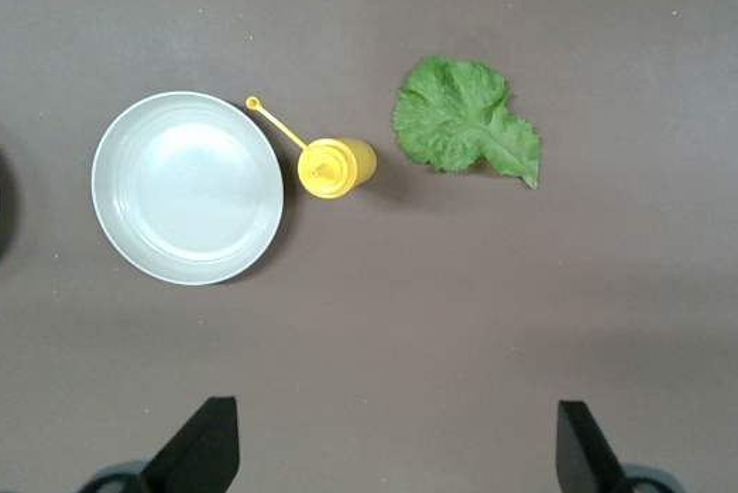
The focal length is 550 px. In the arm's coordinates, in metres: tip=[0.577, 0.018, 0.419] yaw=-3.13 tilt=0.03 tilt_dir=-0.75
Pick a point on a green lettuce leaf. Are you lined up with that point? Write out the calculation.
Green lettuce leaf: at (455, 120)
Going straight down, the gripper lands at: (433, 233)
Error right in the image ≈ 0.023 m
Error up in the image ≈ 0.117 m
Image right, in the arm's axes = (cos(yaw), sin(yaw)) = (cos(-3.13), sin(-3.13)) = (-1.000, -0.012)
Image up, in the arm's axes = (-sin(yaw), cos(yaw)) = (0.012, -1.000)
Move = error right × image right + error up × image up = 0.023 × (-1.000, -0.012) + 0.117 × (0.012, -1.000) = (-0.022, -0.117) m
Target = tip + move = (0.577, 0.018) + (-0.022, -0.117) = (0.555, -0.099) m
Length of the move = √((-0.022)² + (-0.117)²) = 0.119 m
Lined up (within 0.02 m)? 0.119 ≥ 0.02, so no
